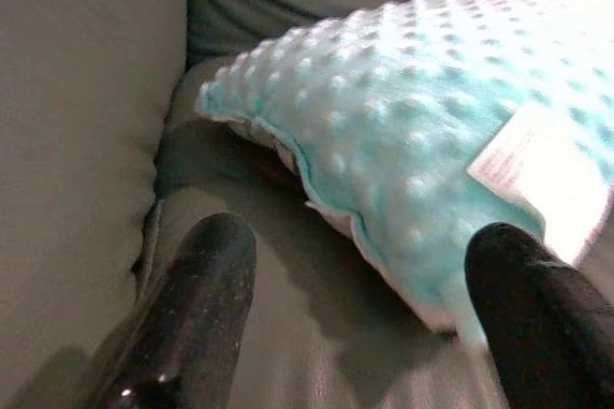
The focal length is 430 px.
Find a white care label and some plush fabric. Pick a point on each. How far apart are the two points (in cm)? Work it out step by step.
White care label: at (532, 164), depth ~ 18.3 cm
Plush fabric: at (86, 30), depth ~ 24.4 cm
Offset in the image plane ~ 24.4 cm
Depth offset = 24.4 - 18.3 = 6.1 cm
Distance = sqrt(offset in the image plane**2 + depth offset**2) = sqrt(24.4**2 + 6.1**2) = 25.2 cm
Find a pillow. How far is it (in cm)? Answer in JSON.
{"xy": [386, 100], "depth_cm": 20.3}
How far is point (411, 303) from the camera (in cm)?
18.4
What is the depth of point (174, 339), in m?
0.06
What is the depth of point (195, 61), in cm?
49.0
